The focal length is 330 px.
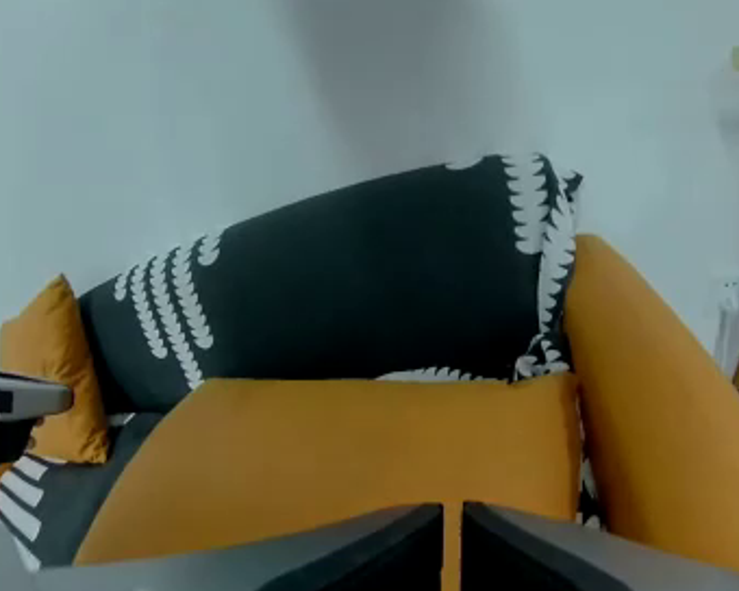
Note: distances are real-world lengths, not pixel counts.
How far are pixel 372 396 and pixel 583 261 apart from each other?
10.56 inches

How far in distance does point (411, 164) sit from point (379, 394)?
290 millimetres

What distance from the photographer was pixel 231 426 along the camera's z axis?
12.45 inches

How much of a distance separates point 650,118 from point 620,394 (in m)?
0.367

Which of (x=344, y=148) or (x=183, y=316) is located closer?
(x=344, y=148)

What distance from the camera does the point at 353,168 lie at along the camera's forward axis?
0.440m

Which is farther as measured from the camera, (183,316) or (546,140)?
(183,316)

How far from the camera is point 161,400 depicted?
0.625 m

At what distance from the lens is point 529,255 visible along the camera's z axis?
34.5 cm

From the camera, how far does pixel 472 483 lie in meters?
0.178

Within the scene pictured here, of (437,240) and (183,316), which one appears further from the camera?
(183,316)

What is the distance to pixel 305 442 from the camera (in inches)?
10.37

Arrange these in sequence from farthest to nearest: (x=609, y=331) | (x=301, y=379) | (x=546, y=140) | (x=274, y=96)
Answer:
(x=301, y=379) > (x=274, y=96) > (x=546, y=140) > (x=609, y=331)

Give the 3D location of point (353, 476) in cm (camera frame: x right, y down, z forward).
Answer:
(-1.6, 12.7, 21.5)

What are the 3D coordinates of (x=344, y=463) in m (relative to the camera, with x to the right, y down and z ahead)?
(-0.023, 0.123, 0.228)

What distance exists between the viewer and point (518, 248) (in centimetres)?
34.8

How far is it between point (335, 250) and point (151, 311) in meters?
0.377

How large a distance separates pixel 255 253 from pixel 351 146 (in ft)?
0.620

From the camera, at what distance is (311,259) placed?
0.438 m

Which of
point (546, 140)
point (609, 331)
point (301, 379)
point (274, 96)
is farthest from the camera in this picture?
point (301, 379)

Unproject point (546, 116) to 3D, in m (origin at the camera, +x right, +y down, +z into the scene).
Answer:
(0.199, -0.226, 0.342)

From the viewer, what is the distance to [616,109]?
30.9cm

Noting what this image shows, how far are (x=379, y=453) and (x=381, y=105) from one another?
1.271 ft
